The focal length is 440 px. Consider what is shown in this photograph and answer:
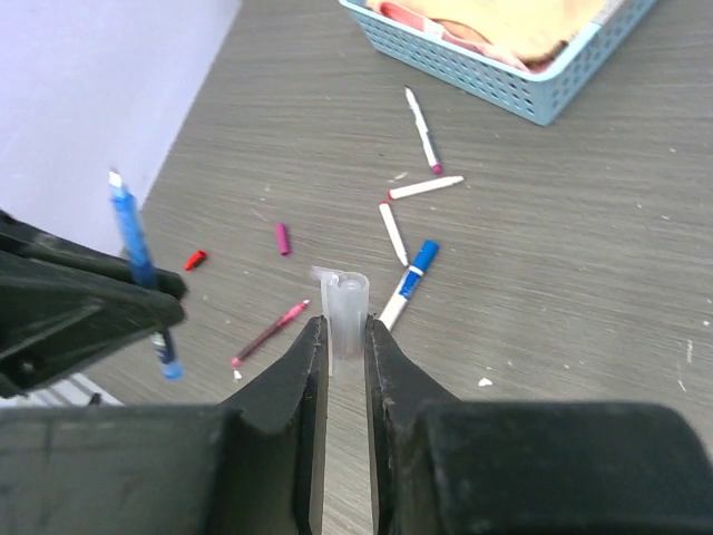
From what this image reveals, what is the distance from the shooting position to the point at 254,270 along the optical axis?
547 millimetres

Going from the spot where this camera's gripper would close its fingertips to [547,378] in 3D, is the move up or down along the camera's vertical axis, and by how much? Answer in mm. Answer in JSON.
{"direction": "down", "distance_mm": 70}

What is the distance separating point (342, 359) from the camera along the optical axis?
0.479ft

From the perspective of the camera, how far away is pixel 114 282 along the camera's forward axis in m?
0.198

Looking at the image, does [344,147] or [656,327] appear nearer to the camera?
[656,327]

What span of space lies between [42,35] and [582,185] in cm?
70.4

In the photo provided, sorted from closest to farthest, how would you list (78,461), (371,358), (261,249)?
(78,461), (371,358), (261,249)

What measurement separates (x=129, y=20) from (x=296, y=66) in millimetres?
283

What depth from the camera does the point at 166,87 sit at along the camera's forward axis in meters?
0.748

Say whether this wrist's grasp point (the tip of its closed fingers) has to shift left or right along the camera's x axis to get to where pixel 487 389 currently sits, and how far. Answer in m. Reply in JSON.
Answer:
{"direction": "right", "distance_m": 0.122}

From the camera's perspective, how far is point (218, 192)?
0.626 meters

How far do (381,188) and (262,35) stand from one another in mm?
400

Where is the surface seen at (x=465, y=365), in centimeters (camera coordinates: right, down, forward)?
(10.4, 8.4, 39.7)

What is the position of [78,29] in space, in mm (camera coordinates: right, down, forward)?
(-391, -349, 622)

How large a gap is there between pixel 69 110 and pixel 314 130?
0.373 meters

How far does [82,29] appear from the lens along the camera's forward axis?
2.054 ft

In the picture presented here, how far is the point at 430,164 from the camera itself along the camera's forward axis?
1.543 ft

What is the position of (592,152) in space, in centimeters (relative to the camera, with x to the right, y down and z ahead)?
(22.6, -11.3, 40.6)

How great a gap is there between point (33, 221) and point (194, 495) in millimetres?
751

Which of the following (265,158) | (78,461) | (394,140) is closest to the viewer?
(78,461)

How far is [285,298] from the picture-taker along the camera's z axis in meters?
0.512

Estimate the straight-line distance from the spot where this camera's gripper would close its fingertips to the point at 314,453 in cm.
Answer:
6.5

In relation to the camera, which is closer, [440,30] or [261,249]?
[440,30]

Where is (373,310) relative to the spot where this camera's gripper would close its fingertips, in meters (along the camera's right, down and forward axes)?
(0.026, 0.021, 0.306)

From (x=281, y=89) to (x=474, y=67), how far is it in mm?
316

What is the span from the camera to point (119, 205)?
181 millimetres

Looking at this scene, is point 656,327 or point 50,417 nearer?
point 50,417
